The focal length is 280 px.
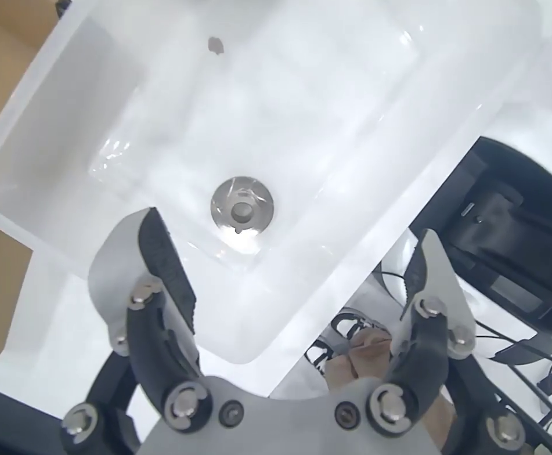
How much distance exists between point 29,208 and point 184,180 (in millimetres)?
113

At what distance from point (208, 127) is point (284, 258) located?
14.1 cm

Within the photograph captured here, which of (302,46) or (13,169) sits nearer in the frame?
(13,169)

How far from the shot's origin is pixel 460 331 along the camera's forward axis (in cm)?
8.5

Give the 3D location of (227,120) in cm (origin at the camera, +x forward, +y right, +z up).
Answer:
(23.5, -4.1, 9.2)

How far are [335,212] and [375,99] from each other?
109 mm

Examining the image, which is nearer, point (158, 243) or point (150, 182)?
point (158, 243)

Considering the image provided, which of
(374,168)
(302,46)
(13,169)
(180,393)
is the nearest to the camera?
(180,393)

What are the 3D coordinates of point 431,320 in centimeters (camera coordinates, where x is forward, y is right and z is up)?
(8.6, 4.9, -2.9)

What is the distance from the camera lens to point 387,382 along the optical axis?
6.7 cm

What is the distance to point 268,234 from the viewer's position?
27.1 cm

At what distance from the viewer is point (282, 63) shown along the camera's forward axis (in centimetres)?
22.7

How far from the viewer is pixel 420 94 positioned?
24.5 cm

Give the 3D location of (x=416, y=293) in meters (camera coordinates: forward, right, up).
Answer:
(0.101, 0.051, -0.024)

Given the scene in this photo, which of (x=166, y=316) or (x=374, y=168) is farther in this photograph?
(x=374, y=168)

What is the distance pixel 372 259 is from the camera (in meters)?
0.194

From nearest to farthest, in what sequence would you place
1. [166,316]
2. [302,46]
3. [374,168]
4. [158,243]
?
[166,316] < [158,243] < [302,46] < [374,168]

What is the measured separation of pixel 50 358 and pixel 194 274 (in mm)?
188

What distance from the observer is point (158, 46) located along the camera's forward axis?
201 mm

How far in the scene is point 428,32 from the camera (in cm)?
23.1

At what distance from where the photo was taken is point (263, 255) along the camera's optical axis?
0.913ft

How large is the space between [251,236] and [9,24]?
9.77 inches

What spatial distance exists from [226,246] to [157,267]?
0.172m
